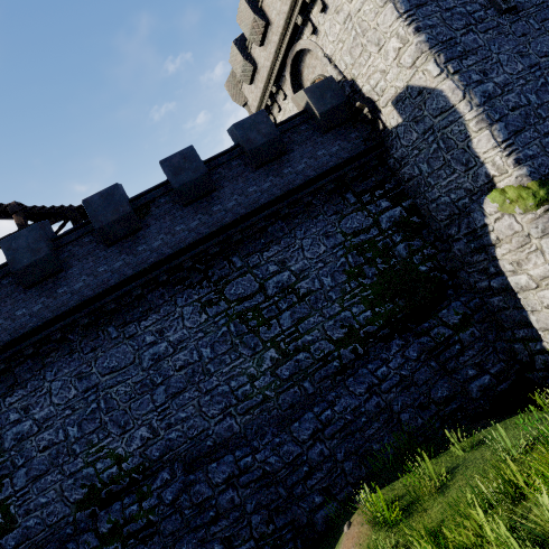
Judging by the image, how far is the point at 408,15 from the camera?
10811 millimetres

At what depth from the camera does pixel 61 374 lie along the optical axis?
11952 millimetres

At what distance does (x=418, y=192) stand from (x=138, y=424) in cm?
1288

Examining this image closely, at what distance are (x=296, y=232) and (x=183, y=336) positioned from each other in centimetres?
556

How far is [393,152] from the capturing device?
13.7 m

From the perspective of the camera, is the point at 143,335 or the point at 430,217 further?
the point at 430,217

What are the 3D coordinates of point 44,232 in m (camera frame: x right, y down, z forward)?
(-8.00, -1.47, 11.70)

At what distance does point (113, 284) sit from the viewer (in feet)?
39.2

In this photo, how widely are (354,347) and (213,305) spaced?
5.20 meters

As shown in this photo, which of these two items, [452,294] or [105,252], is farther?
[452,294]

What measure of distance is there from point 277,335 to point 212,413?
340 cm

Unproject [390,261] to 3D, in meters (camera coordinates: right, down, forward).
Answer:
(4.23, -0.54, 13.71)

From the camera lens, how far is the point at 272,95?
716 inches

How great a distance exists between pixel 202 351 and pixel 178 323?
1275mm

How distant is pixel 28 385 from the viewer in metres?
11.8

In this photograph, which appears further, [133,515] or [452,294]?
[452,294]

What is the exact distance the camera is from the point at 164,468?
12.0 meters

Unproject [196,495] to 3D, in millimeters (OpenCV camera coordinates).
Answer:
(-2427, 6678, 11397)

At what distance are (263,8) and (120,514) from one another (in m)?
19.8

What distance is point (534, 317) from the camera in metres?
10.7

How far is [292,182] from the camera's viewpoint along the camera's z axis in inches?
517
